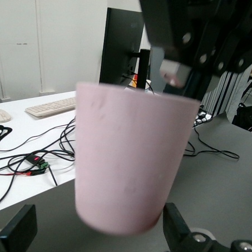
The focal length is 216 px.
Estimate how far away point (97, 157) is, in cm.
10.8
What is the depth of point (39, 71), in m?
2.219
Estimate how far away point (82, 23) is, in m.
2.285
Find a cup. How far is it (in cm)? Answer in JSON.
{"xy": [131, 161], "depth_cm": 10.5}
